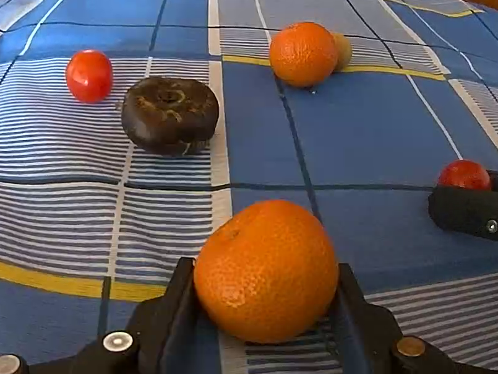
The real-world width of the dark fruit at (x=170, y=116) is close to 0.041 m.
The depth at the blue checked cloth is 0.132 m.
